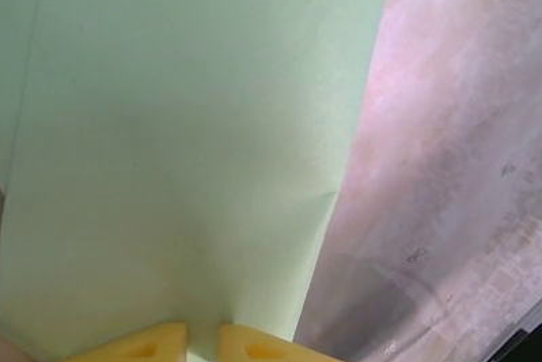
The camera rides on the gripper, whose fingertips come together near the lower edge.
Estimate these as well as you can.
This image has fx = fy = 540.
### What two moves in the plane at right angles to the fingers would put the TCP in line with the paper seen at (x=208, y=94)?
right by 0.0 inches, up by 1.9 inches

